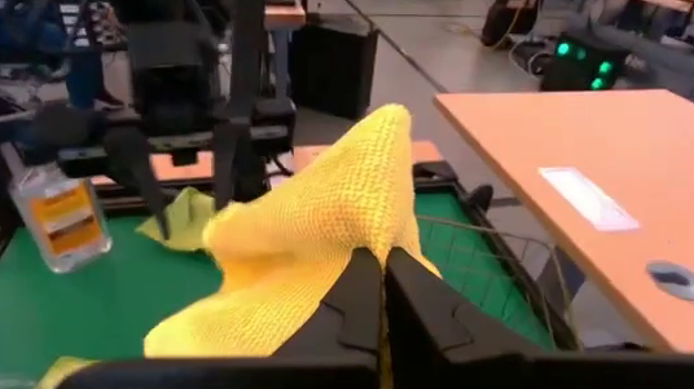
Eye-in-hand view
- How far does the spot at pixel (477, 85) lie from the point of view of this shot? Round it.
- Somewhere near 366 cm.
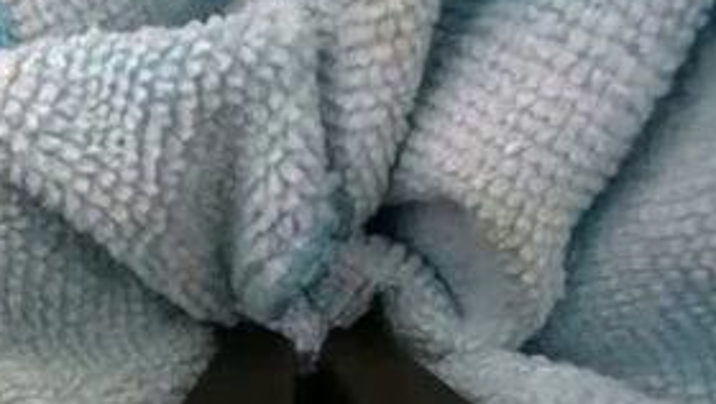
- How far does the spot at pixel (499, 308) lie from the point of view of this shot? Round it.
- Somewhere near 10 cm.
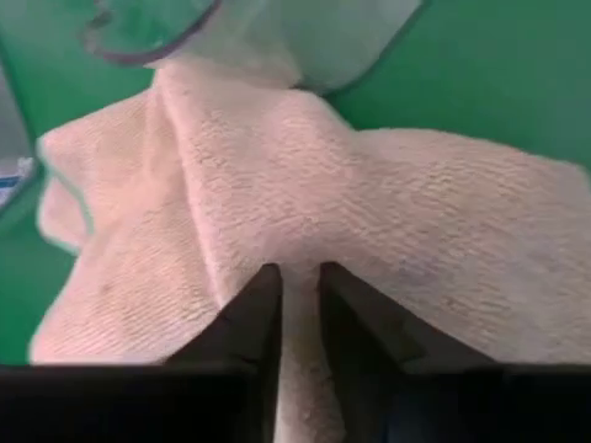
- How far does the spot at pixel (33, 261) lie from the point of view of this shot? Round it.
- Somewhere near 29 cm.
